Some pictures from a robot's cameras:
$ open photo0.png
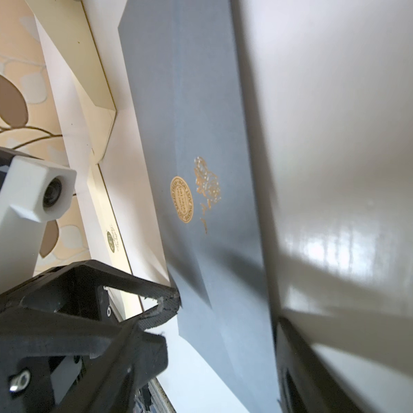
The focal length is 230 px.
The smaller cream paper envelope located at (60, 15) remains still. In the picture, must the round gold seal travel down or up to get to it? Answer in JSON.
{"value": "up"}
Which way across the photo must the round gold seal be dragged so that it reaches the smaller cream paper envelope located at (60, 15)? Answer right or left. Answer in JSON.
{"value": "left"}
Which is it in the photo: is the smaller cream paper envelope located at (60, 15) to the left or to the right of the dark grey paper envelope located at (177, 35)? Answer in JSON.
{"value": "left"}
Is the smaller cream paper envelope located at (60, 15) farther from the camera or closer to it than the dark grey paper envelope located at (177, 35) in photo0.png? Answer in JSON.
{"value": "farther"}
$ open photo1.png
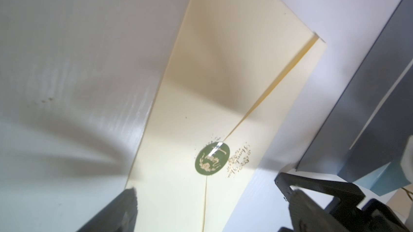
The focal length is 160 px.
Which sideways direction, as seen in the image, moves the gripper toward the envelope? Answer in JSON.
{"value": "right"}
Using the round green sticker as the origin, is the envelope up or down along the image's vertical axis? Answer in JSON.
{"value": "up"}
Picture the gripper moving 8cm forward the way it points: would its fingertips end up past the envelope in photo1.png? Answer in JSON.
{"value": true}
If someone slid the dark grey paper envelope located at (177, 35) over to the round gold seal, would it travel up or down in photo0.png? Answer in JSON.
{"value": "down"}
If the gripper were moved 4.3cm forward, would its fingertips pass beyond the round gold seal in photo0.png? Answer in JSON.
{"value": false}
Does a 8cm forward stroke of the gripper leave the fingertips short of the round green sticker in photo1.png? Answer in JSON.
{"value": false}
